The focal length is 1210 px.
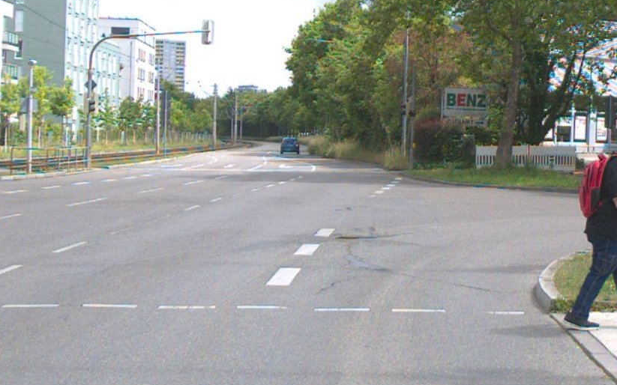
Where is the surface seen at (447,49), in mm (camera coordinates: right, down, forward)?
(5862, -5785, 50823)

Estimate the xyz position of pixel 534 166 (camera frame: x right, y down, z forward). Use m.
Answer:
(8.56, -0.92, 45.25)

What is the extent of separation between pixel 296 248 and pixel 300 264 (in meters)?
1.89

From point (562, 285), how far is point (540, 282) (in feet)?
4.63

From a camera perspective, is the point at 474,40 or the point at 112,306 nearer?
the point at 112,306

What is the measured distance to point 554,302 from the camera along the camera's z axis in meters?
10.9

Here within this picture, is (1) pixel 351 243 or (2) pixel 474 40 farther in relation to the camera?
(2) pixel 474 40

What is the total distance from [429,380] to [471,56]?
4141 cm

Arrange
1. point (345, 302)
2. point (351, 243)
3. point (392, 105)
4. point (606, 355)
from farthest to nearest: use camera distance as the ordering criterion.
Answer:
point (392, 105), point (351, 243), point (345, 302), point (606, 355)

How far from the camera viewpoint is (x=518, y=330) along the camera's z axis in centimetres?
988

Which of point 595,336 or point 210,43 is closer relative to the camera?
point 595,336

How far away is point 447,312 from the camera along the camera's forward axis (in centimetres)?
1081

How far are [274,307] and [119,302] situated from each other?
1.43 m

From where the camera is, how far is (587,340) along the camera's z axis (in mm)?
9272

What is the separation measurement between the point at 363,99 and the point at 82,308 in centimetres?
6363

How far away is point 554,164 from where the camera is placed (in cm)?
4813

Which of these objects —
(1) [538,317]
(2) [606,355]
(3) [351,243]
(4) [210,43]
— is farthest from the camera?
(4) [210,43]

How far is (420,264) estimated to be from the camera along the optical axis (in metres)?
14.6

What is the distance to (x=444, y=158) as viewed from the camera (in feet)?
177

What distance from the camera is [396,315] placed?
10.7 meters

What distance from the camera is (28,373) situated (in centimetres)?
817

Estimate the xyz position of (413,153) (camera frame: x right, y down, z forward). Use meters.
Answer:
(4.47, -1.55, 51.14)

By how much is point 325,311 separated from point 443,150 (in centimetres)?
4383
